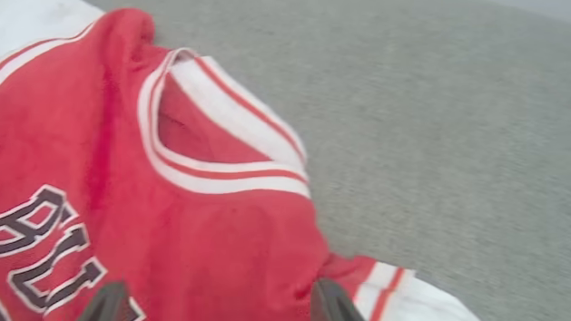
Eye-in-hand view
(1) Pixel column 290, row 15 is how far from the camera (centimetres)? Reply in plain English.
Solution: From the lens, pixel column 290, row 15 is about 33.1 cm away.
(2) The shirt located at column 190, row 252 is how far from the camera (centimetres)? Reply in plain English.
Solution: From the lens, the shirt located at column 190, row 252 is about 19.8 cm away.
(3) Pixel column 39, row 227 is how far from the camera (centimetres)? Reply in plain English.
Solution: From the lens, pixel column 39, row 227 is about 20.9 cm away.
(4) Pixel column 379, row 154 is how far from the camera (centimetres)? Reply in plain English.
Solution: From the lens, pixel column 379, row 154 is about 26.5 cm away.
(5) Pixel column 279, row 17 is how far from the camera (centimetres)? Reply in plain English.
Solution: From the lens, pixel column 279, row 17 is about 32.8 cm away.
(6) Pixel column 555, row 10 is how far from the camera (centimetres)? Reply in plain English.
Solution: From the lens, pixel column 555, row 10 is about 51.1 cm away.
